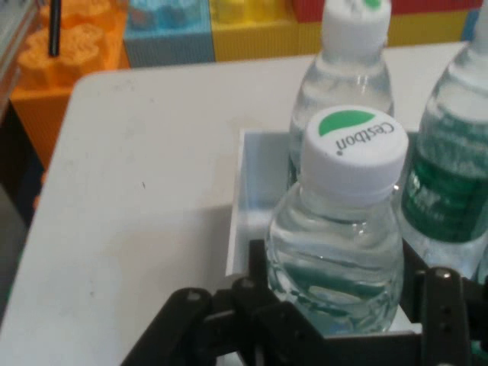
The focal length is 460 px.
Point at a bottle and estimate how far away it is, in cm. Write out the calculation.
Location: (348, 74)
Opposite edges: (299, 91), (391, 95)
Apparent size = sqrt((391 - 299)^2 + (95 - 91)^2) = 92 px
Actual size: about 5.0 cm
Depth = focal length * actual size / apparent size = 460 * 5.0 / 92 = 25.0 cm
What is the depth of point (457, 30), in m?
0.828
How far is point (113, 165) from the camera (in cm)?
43.5
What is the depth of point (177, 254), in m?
0.362
